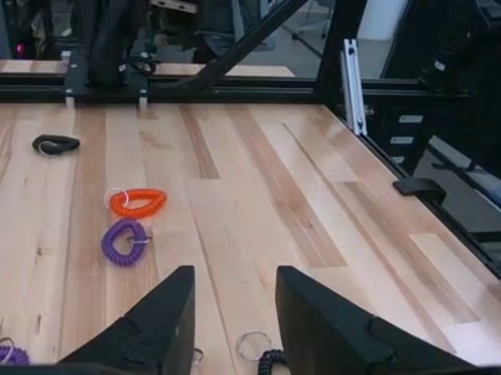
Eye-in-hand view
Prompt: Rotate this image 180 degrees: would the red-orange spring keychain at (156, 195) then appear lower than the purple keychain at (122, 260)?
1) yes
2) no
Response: 1

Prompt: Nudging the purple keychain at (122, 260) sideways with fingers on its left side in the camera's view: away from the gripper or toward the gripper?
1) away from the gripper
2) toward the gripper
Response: 2

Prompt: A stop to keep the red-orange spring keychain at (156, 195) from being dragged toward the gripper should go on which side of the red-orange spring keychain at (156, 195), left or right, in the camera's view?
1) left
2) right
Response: 2

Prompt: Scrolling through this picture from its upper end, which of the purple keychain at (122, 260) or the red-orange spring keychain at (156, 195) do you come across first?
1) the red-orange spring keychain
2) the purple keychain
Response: 1

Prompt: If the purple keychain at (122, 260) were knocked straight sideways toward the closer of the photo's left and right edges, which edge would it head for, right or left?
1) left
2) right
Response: 1

